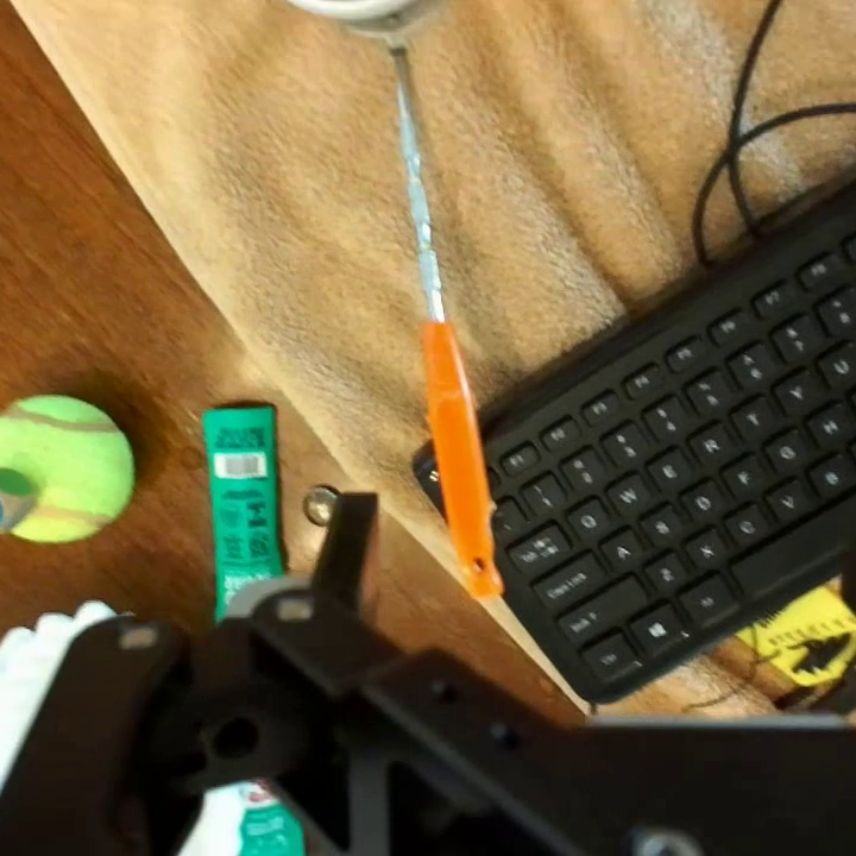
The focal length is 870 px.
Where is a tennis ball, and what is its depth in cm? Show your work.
Pixel: (54, 465)
Edges: (37, 541), (67, 397)
Apparent span = √((67 − 37)² + (541 − 397)²) = 147 px
True span ≈ 6.1 cm
Depth = focal length × true span ÷ apparent span = 870 × 6.1 ÷ 147 = 36.1 cm
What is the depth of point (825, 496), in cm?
34.7
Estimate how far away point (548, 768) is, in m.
0.079
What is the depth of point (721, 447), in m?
0.342
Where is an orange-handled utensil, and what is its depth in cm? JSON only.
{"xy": [451, 402], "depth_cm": 32.0}
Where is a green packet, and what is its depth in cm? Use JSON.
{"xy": [239, 426], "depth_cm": 39.1}
